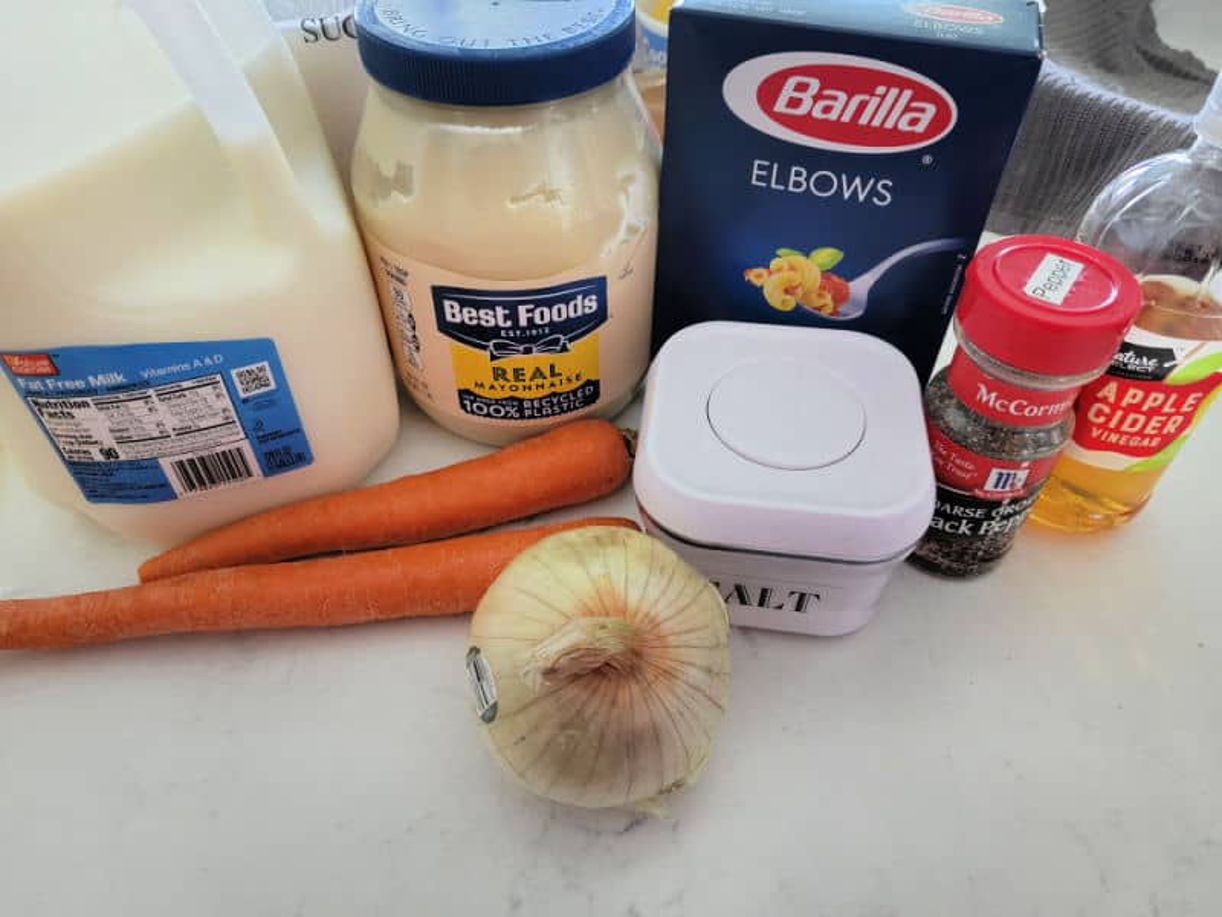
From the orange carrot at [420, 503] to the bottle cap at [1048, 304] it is 22.2 cm.
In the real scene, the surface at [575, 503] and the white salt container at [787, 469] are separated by 10.5 cm, point to point.
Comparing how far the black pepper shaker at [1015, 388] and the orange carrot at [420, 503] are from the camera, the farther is the orange carrot.
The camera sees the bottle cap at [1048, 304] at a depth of 36.2 cm.
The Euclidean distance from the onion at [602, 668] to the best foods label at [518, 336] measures 12.7 cm.
